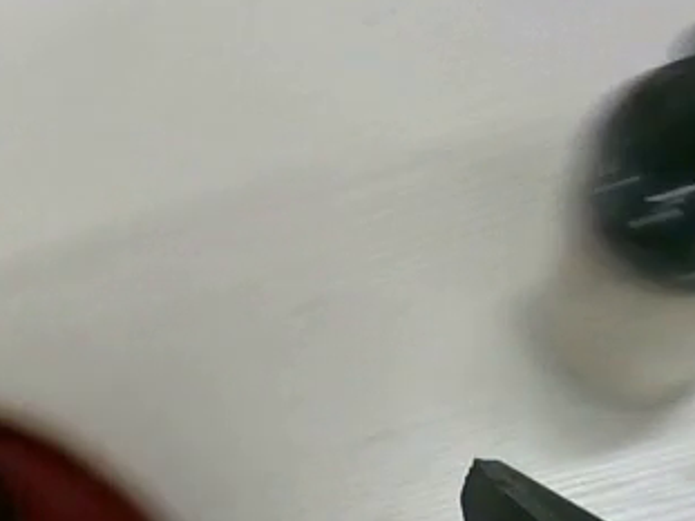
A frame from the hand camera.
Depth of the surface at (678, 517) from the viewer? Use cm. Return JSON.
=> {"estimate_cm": 29.3}
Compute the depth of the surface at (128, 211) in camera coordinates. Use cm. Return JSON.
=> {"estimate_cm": 37.2}
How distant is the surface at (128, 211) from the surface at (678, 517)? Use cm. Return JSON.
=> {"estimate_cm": 24.0}
